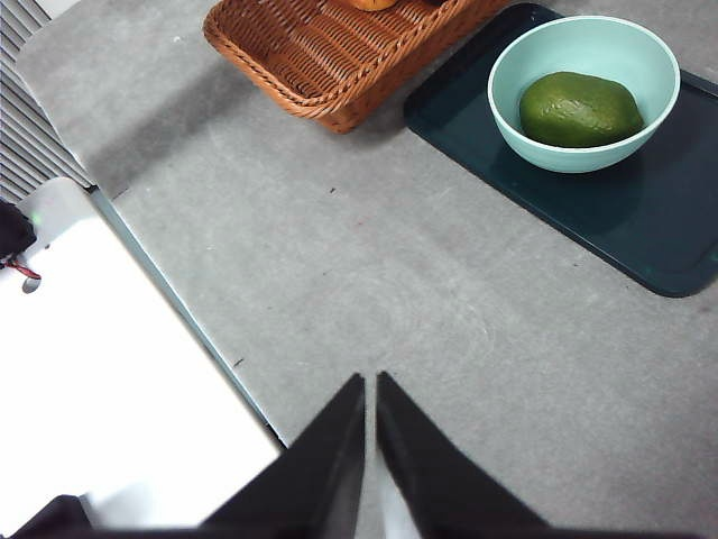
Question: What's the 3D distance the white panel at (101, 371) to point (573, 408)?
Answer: 0.347 m or so.

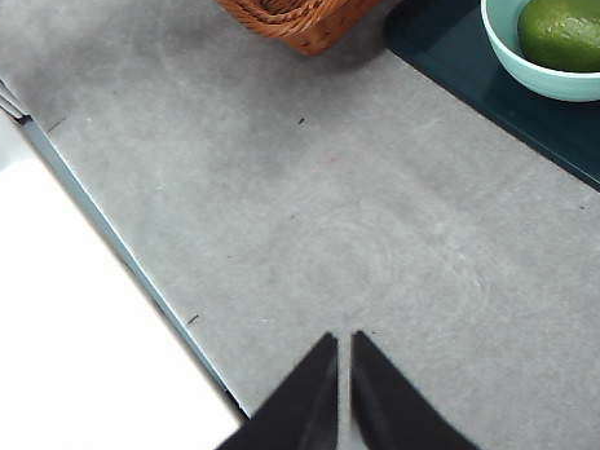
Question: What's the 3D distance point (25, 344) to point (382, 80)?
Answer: 0.307 m or so.

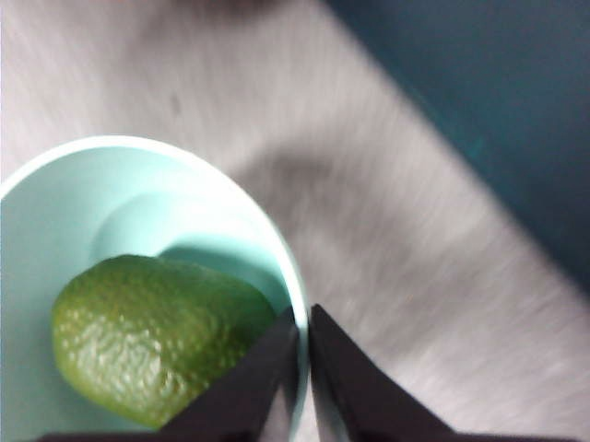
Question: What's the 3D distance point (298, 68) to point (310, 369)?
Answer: 0.146 m or so.

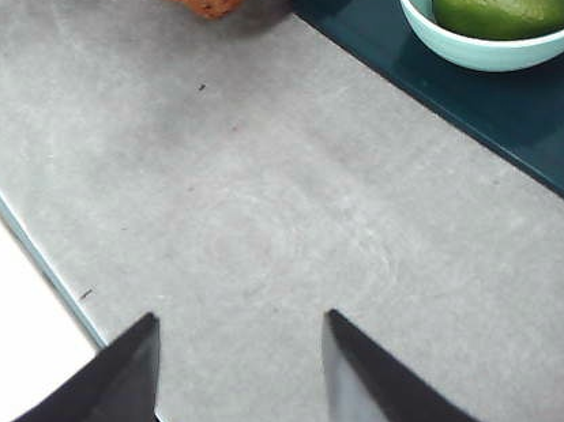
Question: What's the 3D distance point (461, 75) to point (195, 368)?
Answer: 0.237 m or so.

